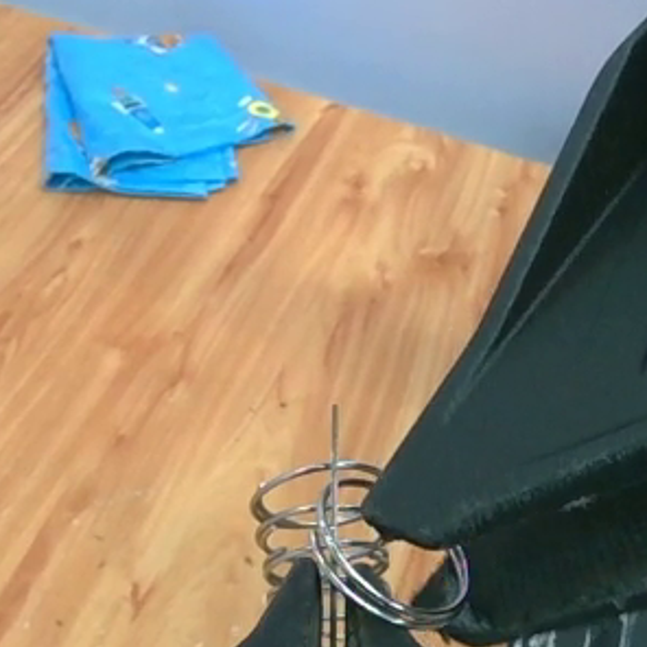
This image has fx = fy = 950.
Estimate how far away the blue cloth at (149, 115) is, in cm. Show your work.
Physical size ≈ 19.0 cm
Opposite edges: (46, 114), (282, 118)
Size in the image = √((282 - 46)² + (118 - 114)²) = 236 px
Depth = focal length · physical size / size in the image = 950 · 19.0 / 236 = 76.5 cm
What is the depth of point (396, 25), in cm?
81.7
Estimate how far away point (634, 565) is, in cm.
11.7
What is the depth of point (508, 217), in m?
0.766
